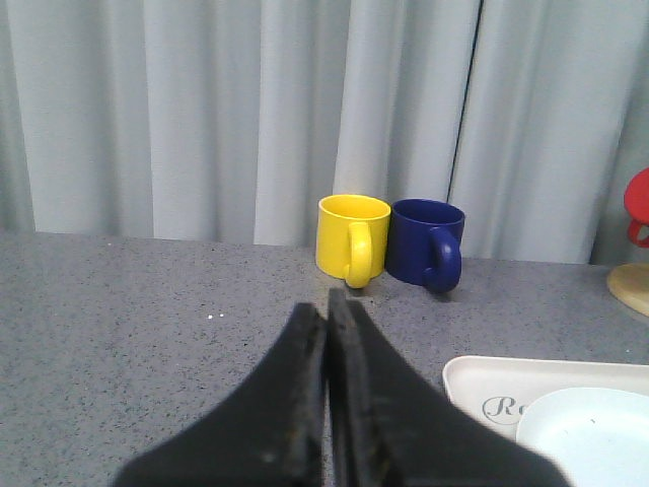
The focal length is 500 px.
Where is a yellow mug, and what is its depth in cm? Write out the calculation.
Position in the image: (352, 220)
Endpoints: (316, 239), (385, 243)
Size in the image = sqrt((385 - 316)^2 + (243 - 239)^2) = 69 px
Physical size ≈ 8.5 cm
Distance = focal length * physical size / size in the image = 500 * 8.5 / 69 = 61.6 cm
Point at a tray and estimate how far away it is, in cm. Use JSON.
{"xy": [492, 388], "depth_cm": 42.9}
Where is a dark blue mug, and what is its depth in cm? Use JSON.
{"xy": [427, 227], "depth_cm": 56.9}
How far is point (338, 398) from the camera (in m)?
0.102
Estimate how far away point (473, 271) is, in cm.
64.9
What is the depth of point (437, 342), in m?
0.491
